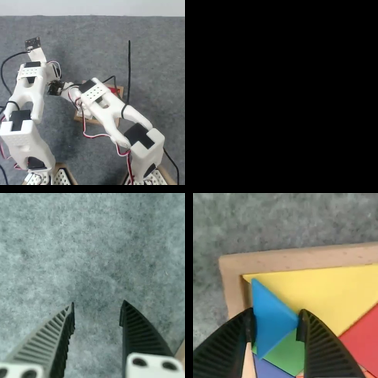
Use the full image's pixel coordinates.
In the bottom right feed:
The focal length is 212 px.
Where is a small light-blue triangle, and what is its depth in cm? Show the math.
Position in the image: (267, 303)
Edges: (254, 318), (296, 315)
Size in the image = √((296 − 254)² + (318 − 315)²) = 42 px
Real size ≈ 2.3 cm
Depth = focal length × real size ÷ size in the image = 212 × 2.3 ÷ 42 = 11.6 cm
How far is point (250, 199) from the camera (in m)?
0.106
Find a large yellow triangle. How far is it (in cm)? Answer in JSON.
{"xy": [335, 289], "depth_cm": 12.0}
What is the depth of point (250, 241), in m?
0.114
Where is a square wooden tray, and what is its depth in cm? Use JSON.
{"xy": [231, 282], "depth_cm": 11.9}
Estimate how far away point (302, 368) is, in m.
0.143
